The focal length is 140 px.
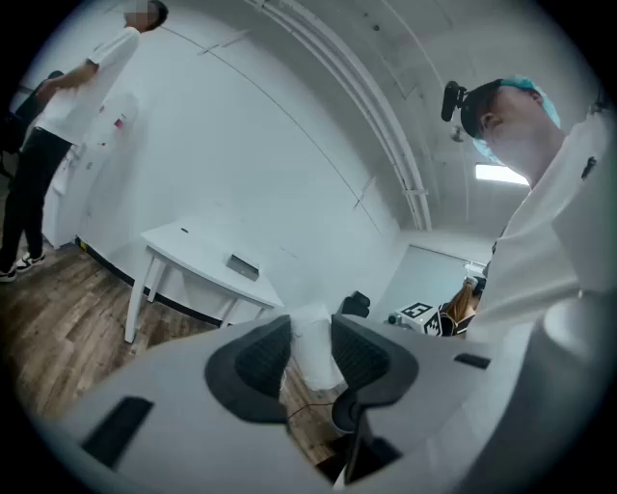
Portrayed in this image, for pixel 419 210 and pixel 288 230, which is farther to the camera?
pixel 419 210

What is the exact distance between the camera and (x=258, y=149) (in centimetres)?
100.0

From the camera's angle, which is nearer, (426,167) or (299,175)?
(299,175)

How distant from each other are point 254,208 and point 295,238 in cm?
47.1

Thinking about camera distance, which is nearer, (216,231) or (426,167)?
(216,231)

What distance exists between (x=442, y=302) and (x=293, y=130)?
104.02 inches

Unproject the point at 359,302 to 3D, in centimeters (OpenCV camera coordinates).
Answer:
(74.5, 84.5, 207.9)

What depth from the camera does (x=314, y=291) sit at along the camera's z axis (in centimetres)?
171.5

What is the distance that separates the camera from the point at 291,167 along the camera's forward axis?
3.876 ft

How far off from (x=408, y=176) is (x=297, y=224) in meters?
1.474

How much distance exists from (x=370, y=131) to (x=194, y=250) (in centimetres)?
224.1

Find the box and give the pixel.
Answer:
[243, 266]

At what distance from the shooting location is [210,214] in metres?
0.965

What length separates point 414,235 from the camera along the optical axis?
2191 mm

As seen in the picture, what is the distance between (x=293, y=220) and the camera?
4.369ft

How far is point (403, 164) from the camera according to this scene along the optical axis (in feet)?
4.565

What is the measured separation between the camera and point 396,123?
3.256 ft

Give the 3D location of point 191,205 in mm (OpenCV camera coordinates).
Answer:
(-873, -303, 874)
